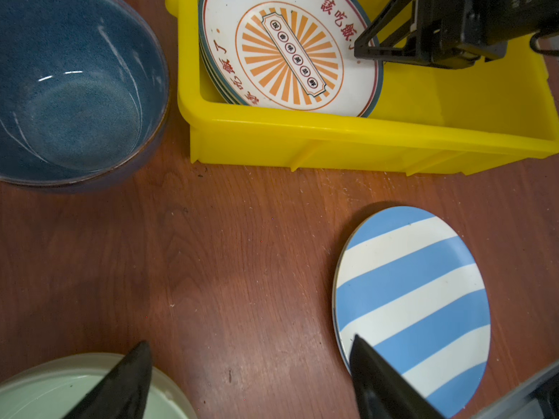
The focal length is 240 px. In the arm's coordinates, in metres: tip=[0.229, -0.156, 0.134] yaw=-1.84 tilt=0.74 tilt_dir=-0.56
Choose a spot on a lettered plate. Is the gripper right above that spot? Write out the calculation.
Lettered plate: at (278, 39)
Going straight down, the gripper lands at: (213, 310)
Offset right in the picture ≈ 0.059 m
Offset up in the picture ≈ 0.258 m
Picture right, in the arm's axes = (cos(yaw), sin(yaw)) = (cos(-1.84), sin(-1.84)) = (-0.266, -0.964)
Picture up, in the arm's axes = (-sin(yaw), cos(yaw)) = (0.964, -0.266)
Move = offset right × picture right + offset up × picture up = 0.059 × (-0.266, -0.964) + 0.258 × (0.964, -0.266) = (0.233, -0.126) m
New position = tip + move = (0.229, -0.156) + (0.233, -0.126) = (0.462, -0.282) m
Length of the move = √(0.233² + (-0.126)²) = 0.265 m
Lined up (within 0.02 m)? 0.265 ≥ 0.02, so no
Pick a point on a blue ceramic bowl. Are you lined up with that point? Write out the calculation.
Blue ceramic bowl: at (42, 80)
Going straight down, the gripper lands at: (213, 310)
Offset right in the picture ≈ -0.145 m
Offset up in the picture ≈ 0.174 m
Picture right, in the arm's axes = (cos(yaw), sin(yaw)) = (cos(-1.84), sin(-1.84)) = (-0.266, -0.964)
Picture up, in the arm's axes = (-sin(yaw), cos(yaw)) = (0.964, -0.266)
Move = offset right × picture right + offset up × picture up = -0.145 × (-0.266, -0.964) + 0.174 × (0.964, -0.266) = (0.206, 0.093) m
New position = tip + move = (0.229, -0.156) + (0.206, 0.093) = (0.435, -0.063) m
Length of the move = √(0.206² + 0.093²) = 0.226 m
Lined up (within 0.02 m)? 0.226 ≥ 0.02, so no
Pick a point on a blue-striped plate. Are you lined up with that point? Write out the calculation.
Blue-striped plate: at (409, 294)
Going straight down, the gripper lands at: (213, 310)
Offset right in the picture ≈ 0.215 m
Offset up in the picture ≈ 0.006 m
Picture right, in the arm's axes = (cos(yaw), sin(yaw)) = (cos(-1.84), sin(-1.84)) = (-0.266, -0.964)
Picture up, in the arm's axes = (-sin(yaw), cos(yaw)) = (0.964, -0.266)
Move = offset right × picture right + offset up × picture up = 0.215 × (-0.266, -0.964) + 0.006 × (0.964, -0.266) = (-0.051, -0.209) m
New position = tip + move = (0.229, -0.156) + (-0.051, -0.209) = (0.178, -0.365) m
Length of the move = √((-0.051)² + (-0.209)²) = 0.215 m
Lined up (within 0.02 m)? 0.215 ≥ 0.02, so no
